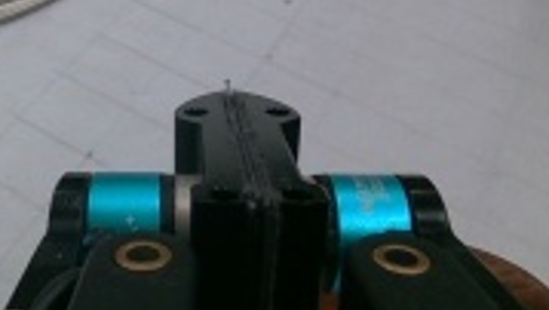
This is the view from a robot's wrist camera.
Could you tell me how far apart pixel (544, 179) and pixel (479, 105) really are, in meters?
0.028 m

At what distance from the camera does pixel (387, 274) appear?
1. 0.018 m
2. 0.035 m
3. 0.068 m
3

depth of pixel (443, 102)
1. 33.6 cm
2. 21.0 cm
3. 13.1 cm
2

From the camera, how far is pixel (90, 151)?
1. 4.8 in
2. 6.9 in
2

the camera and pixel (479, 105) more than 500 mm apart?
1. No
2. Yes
1

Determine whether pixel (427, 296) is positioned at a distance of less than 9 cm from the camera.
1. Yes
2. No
1

